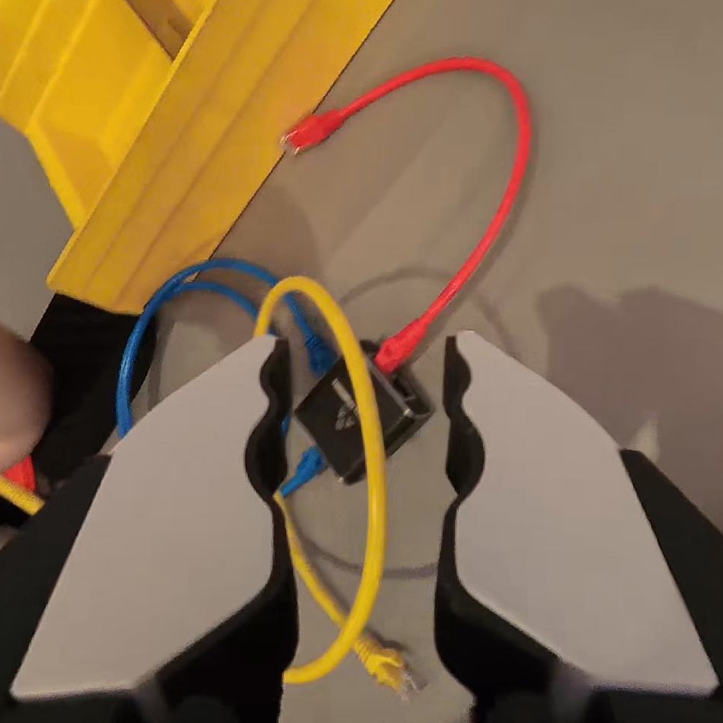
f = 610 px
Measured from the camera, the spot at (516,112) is twenty-nine centimetres away.
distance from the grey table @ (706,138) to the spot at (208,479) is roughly twenty-six centimetres
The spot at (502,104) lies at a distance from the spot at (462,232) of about seven centimetres.
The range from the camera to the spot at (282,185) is thirty-nine centimetres.
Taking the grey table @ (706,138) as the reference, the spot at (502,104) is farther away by six centimetres.
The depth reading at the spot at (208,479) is nine centimetres.
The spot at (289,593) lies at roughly eight centimetres from the camera.
